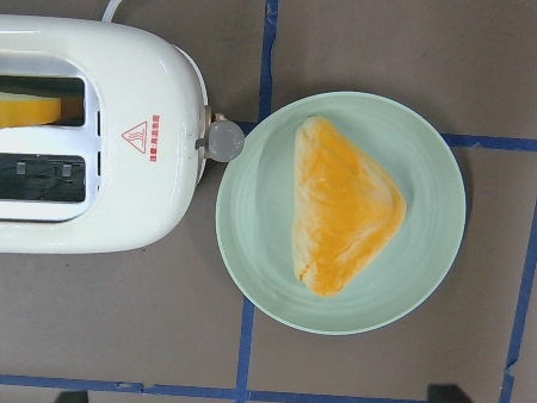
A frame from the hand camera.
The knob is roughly 0.9 inches across.
